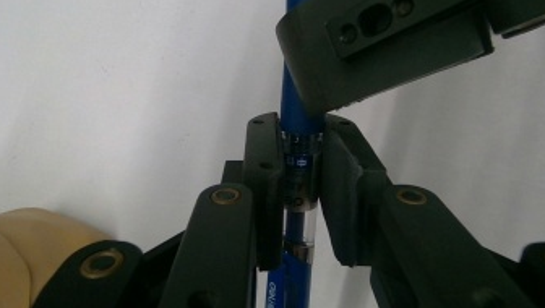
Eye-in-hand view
Does the camera see point <51, 221> from a shorter distance than point <67, 62>? Yes
For this photo, is point <516, 107> or point <42, 161> closer to the camera? The closer one is point <516, 107>.
Who's closer to the camera, point <360, 8> or point <70, 104>? Point <360, 8> is closer.
Work out how far point <521, 46> is from the camera's viewpoint. In cm, please. I'd estimate 17.1 cm.
